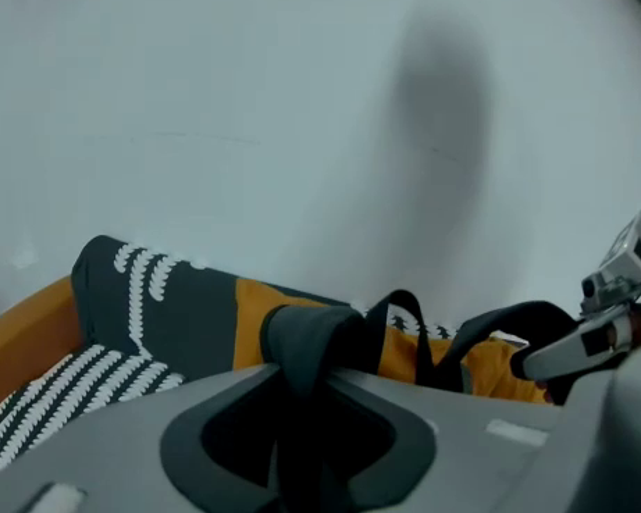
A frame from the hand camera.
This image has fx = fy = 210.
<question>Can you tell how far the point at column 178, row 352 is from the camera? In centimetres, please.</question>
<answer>The camera is 43.4 centimetres from the point at column 178, row 352.</answer>
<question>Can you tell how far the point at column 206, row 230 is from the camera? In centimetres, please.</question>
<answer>The camera is 43.8 centimetres from the point at column 206, row 230.</answer>
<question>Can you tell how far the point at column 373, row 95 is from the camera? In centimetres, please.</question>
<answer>The camera is 34.6 centimetres from the point at column 373, row 95.</answer>
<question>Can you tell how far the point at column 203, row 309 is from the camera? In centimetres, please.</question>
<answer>The camera is 42.3 centimetres from the point at column 203, row 309.</answer>
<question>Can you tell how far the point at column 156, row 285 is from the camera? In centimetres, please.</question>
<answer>The camera is 41.3 centimetres from the point at column 156, row 285.</answer>
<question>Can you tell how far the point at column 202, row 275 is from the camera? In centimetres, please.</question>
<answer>The camera is 44.2 centimetres from the point at column 202, row 275.</answer>
